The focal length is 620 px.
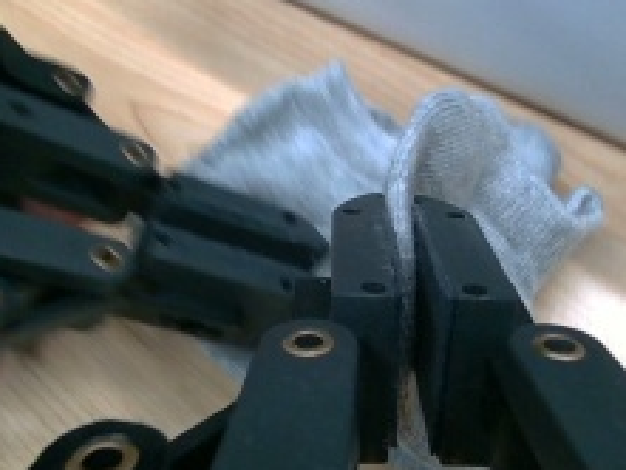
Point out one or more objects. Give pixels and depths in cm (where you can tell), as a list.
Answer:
- sock (457, 171)
- tray (624, 43): 14.6 cm

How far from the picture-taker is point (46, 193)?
5.32 inches

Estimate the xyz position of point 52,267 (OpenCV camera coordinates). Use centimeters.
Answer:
(-4.7, 0.6, 11.4)

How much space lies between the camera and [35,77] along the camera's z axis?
5.05 inches

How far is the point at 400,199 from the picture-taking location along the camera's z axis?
0.334ft

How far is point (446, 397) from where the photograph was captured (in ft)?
0.254

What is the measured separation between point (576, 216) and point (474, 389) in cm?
9.1

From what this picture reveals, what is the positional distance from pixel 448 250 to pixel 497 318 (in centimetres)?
1.5

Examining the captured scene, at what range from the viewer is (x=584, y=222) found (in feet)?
0.492

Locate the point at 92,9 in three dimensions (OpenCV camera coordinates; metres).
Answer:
(-0.089, -0.091, 0.251)

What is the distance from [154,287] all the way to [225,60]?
0.135 meters

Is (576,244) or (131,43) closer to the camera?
(576,244)

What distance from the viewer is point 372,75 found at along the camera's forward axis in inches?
8.12

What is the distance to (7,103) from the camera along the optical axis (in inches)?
4.76

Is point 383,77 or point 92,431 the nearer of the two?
point 92,431

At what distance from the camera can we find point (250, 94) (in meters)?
0.209

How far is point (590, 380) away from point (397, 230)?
0.042 meters
